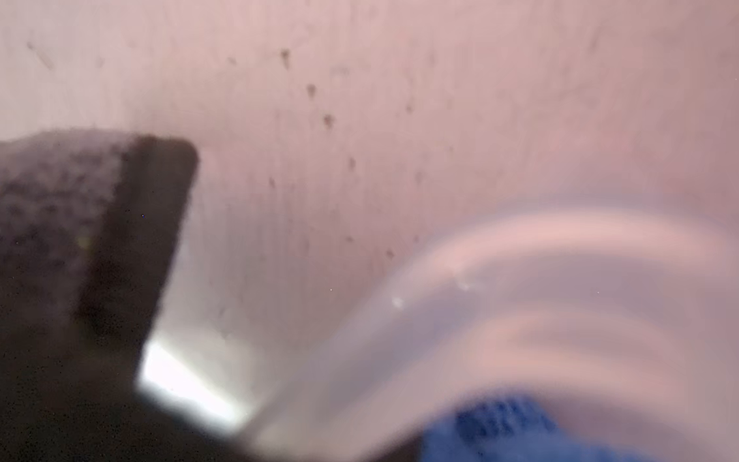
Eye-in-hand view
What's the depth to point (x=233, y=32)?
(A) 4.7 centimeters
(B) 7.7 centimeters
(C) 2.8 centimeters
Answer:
B
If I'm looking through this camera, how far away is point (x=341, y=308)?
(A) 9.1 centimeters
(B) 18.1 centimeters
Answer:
A
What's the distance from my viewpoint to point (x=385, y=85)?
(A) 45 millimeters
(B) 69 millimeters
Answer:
B
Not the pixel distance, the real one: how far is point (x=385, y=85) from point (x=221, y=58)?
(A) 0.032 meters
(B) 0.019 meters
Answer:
A
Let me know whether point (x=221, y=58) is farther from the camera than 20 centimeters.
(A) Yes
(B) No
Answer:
B
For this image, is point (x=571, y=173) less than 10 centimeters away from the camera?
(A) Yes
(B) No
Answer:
A
